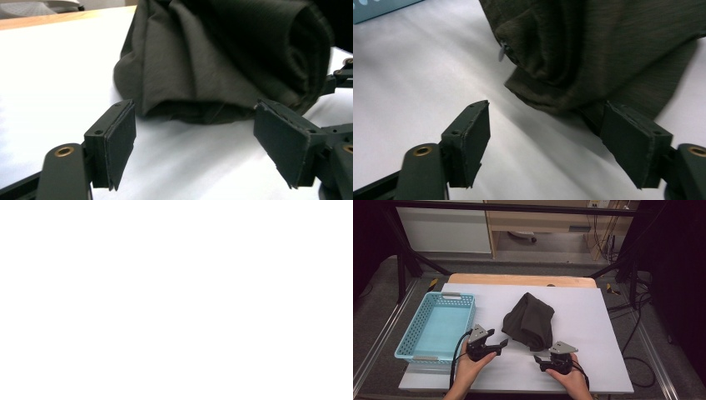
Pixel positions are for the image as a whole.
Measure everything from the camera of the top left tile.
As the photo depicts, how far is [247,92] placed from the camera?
0.175 metres

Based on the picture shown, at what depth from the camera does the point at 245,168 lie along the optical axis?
17.5cm

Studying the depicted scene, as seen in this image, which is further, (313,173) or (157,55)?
(157,55)

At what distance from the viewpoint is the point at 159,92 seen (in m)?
0.165

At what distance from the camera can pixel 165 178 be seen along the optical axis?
15.9 centimetres

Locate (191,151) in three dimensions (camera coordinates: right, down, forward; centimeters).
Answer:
(1.4, 5.2, 17.9)

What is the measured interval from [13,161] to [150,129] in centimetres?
11.9

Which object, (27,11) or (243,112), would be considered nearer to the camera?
(243,112)

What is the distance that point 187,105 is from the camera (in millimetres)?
193

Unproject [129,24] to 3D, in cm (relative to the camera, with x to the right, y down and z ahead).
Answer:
(-9.4, -14.9, 35.7)

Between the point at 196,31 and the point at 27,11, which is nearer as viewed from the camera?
the point at 196,31

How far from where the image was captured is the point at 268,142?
8.9 cm

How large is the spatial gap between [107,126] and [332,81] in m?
0.252

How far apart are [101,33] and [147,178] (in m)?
0.268

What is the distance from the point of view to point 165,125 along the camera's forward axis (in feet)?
0.651

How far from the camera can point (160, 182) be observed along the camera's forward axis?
0.156 m

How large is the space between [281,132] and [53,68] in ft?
0.882
